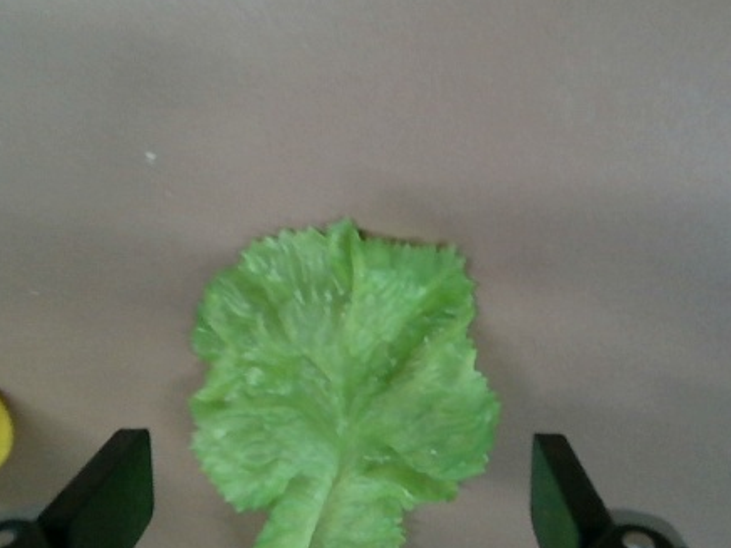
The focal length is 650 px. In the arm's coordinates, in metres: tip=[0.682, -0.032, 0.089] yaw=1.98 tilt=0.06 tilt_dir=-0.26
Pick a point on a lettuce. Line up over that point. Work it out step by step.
Lettuce: at (346, 409)
Going straight down, the gripper lands at: (366, 339)
Gap right in the image: about -0.007 m
Gap up in the image: about -0.027 m
Image right, in the arm's axes = (cos(yaw), sin(yaw)) = (cos(1.98), sin(1.98)) = (-0.398, 0.917)
Image up, in the arm's axes = (-sin(yaw), cos(yaw)) = (-0.917, -0.398)
Move = gap right * image right + gap up * image up = -0.007 * (-0.398, 0.917) + (-0.027) * (-0.917, -0.398) = (0.028, 0.004) m
New position = tip + move = (0.682, -0.032) + (0.028, 0.004) = (0.710, -0.028) m
Length of the move = sqrt(0.028^2 + 0.004^2) = 0.028 m
Lined up before moving (within 0.02 m)? 0.028 >= 0.02, so no
